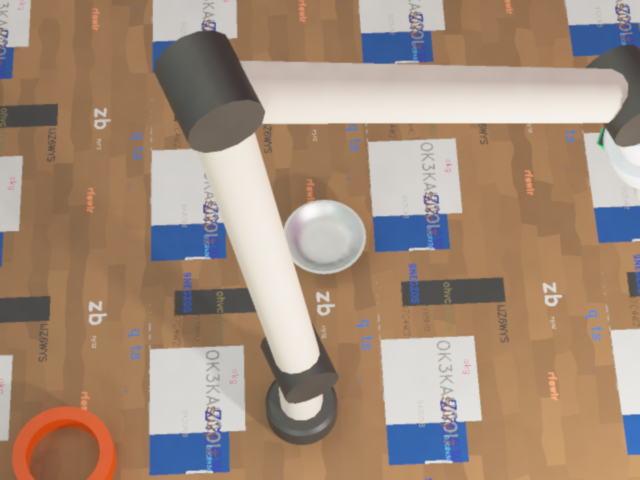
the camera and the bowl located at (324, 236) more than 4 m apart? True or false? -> false
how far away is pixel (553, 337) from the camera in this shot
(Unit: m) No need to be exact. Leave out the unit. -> 1.7
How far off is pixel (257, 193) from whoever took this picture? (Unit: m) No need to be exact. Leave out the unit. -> 1.2
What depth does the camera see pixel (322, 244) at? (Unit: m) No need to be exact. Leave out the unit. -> 1.8
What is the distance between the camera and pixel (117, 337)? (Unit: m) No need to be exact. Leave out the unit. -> 1.7
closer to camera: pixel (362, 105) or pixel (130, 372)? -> pixel (362, 105)
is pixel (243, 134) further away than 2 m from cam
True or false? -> false
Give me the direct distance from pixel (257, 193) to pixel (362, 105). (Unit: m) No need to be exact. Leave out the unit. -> 0.1
